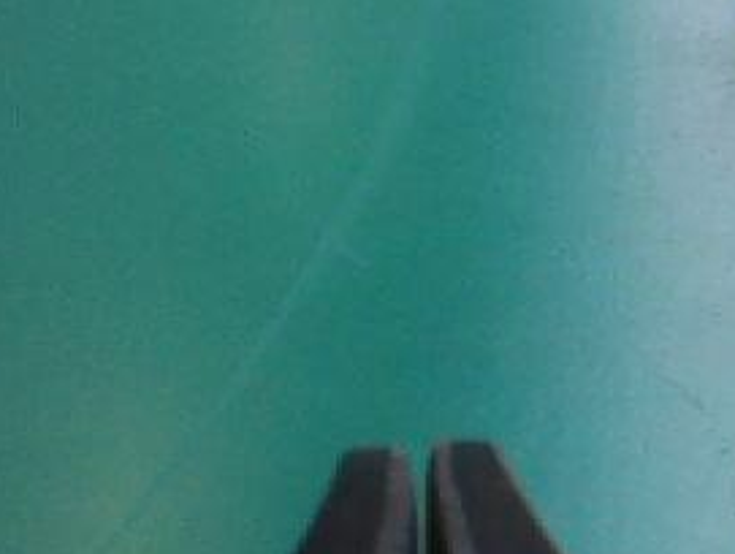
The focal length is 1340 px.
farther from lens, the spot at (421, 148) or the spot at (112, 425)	spot at (421, 148)
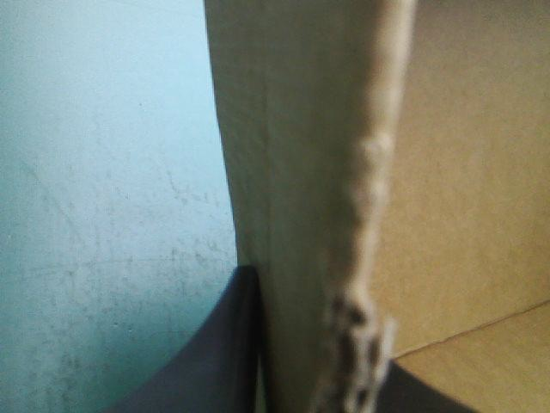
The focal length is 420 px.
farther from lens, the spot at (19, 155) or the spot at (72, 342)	spot at (19, 155)
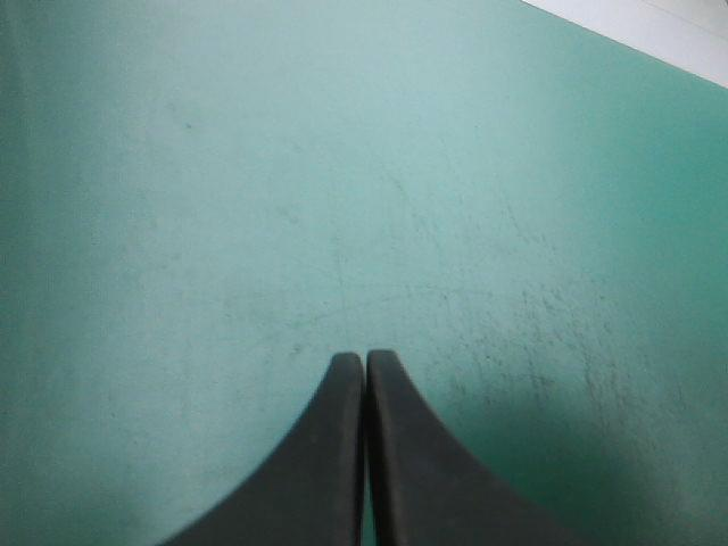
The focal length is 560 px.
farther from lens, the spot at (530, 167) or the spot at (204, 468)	spot at (530, 167)
